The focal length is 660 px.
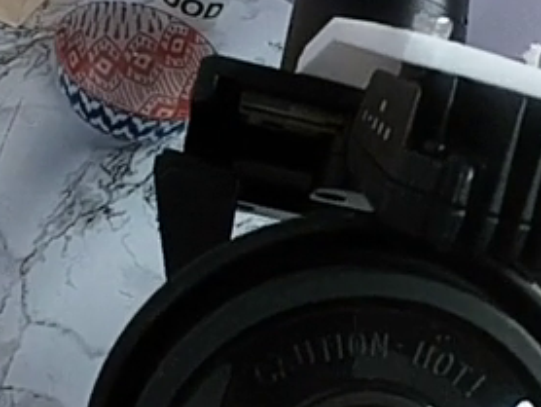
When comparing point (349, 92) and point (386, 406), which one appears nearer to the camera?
point (386, 406)

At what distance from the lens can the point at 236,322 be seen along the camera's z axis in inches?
3.77

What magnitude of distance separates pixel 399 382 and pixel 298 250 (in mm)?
25

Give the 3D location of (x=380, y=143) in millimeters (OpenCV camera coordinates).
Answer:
(16, -9, 95)

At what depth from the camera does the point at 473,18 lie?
2.178ft

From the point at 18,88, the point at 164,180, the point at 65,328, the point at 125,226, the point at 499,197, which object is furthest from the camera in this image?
the point at 18,88

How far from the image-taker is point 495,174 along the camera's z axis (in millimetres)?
86

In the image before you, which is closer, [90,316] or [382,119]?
[382,119]

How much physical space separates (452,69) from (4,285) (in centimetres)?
29.3

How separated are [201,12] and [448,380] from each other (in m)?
0.49

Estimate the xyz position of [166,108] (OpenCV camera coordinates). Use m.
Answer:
(-0.066, -0.059, 0.407)

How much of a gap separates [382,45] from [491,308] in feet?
0.18

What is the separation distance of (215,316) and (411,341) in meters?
0.03

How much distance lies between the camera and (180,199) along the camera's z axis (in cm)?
16.2

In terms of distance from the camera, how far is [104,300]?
350 mm

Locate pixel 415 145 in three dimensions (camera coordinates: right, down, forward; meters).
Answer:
(0.020, -0.008, 0.090)

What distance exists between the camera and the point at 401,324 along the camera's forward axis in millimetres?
93

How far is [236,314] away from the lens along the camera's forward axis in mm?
96

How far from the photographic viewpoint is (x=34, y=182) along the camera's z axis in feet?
1.25

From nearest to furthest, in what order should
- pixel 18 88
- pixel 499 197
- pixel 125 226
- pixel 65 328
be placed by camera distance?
pixel 499 197
pixel 65 328
pixel 125 226
pixel 18 88

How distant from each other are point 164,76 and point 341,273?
367 mm

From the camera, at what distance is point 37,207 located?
0.37 metres

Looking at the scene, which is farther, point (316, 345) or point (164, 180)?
point (164, 180)
